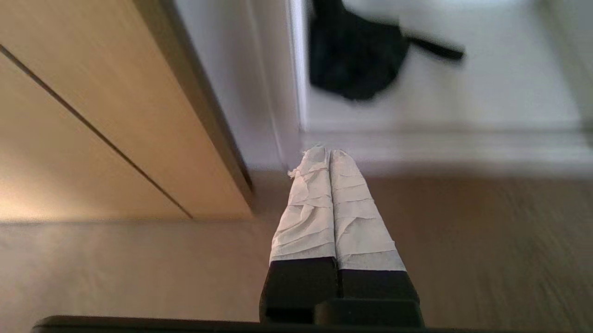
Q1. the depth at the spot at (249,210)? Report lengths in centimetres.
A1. 69.0

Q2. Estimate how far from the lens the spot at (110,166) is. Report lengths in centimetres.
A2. 48.5

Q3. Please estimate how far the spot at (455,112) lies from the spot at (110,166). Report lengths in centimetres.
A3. 79.5

